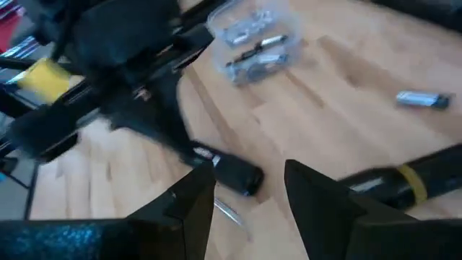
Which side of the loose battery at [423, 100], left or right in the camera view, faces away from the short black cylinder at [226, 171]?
right
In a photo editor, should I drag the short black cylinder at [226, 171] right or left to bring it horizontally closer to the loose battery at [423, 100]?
right
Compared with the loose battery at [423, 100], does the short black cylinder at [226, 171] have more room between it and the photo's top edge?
yes
